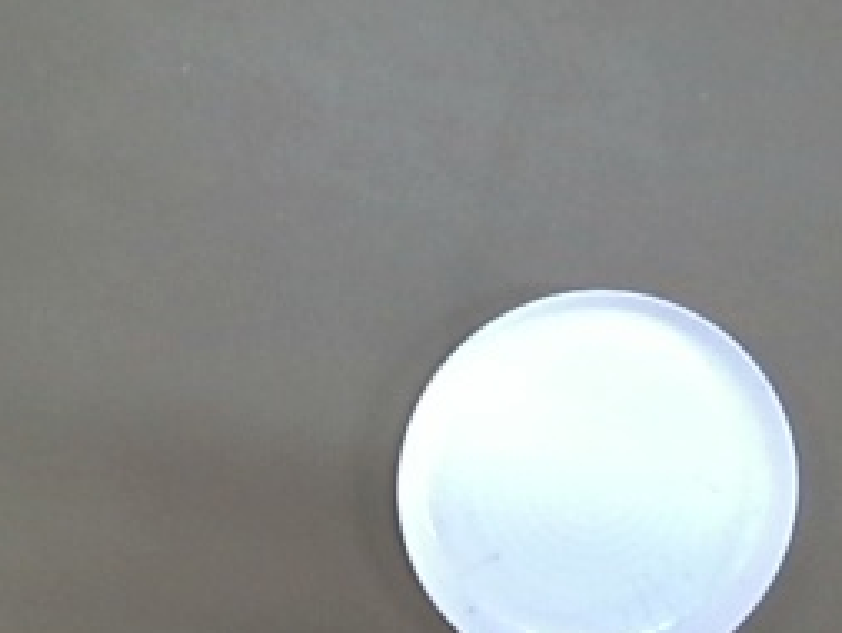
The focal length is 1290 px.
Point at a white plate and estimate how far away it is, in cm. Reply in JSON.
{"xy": [597, 488], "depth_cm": 60.6}
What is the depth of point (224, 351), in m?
0.608
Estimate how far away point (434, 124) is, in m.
0.598
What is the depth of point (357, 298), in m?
0.605
